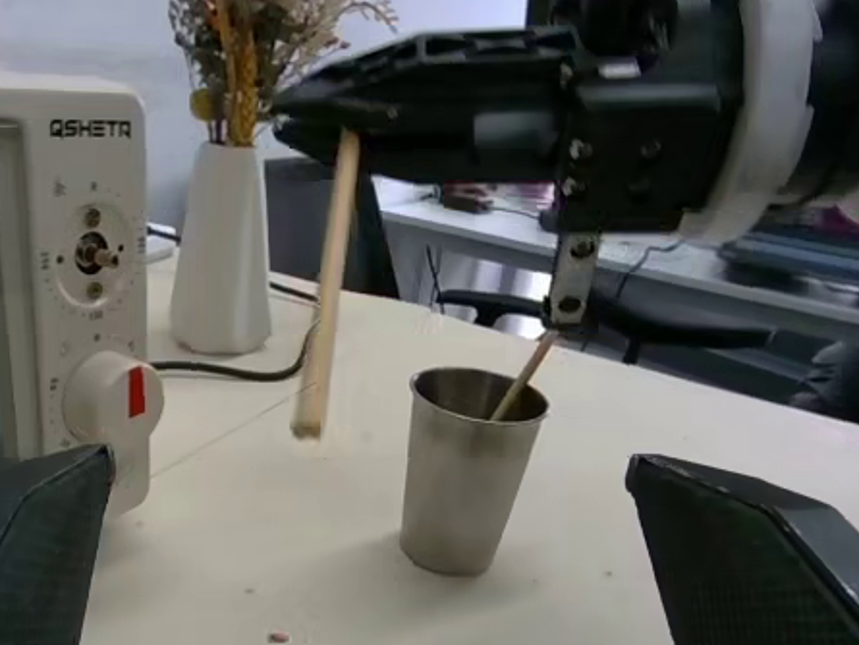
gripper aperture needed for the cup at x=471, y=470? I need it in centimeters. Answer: I'd estimate 5.3 cm.
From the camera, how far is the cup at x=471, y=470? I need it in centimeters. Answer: Close to 33.6 cm.
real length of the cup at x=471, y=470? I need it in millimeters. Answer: close to 100 mm
